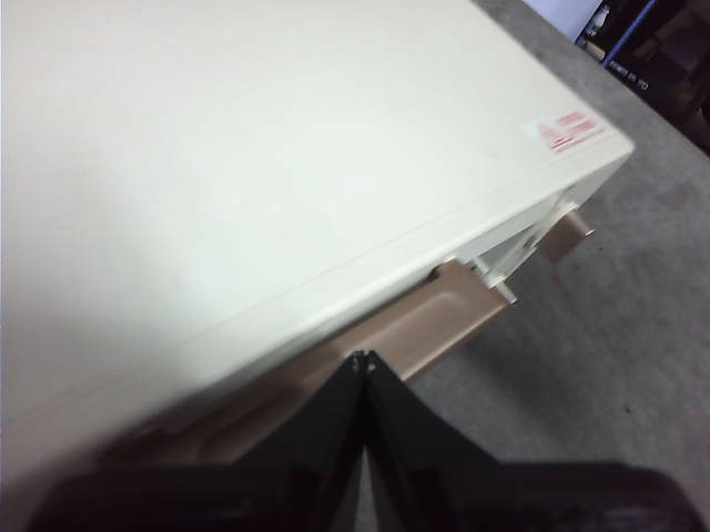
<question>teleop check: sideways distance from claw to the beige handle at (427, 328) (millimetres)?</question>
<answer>Should be 20 millimetres right.</answer>
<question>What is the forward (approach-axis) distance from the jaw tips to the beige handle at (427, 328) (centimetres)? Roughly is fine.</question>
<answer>About 4 centimetres.</answer>
